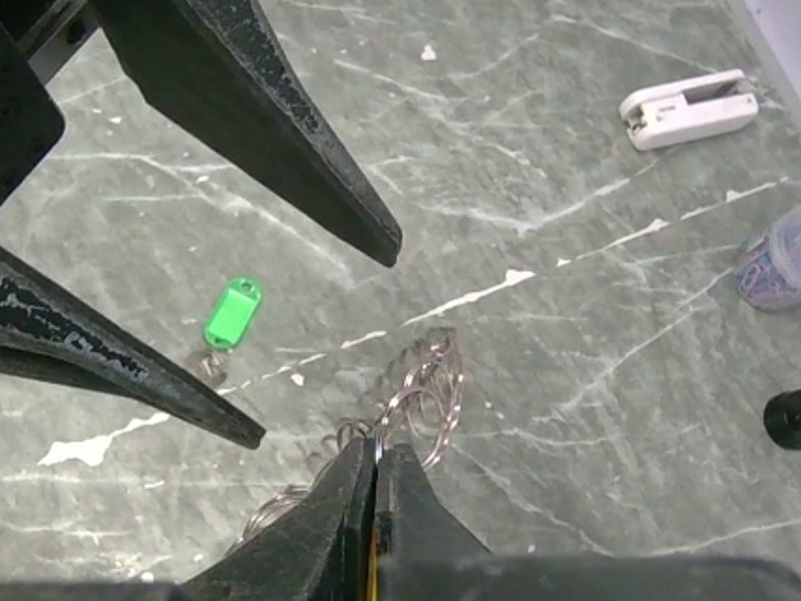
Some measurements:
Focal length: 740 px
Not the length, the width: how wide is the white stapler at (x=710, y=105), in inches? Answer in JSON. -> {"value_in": 1.7}
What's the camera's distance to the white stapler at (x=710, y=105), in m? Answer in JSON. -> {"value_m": 0.537}
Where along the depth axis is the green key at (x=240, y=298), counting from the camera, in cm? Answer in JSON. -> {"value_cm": 45.5}
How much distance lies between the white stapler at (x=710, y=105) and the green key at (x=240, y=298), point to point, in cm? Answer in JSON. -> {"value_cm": 36.7}
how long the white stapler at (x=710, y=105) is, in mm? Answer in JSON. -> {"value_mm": 99}
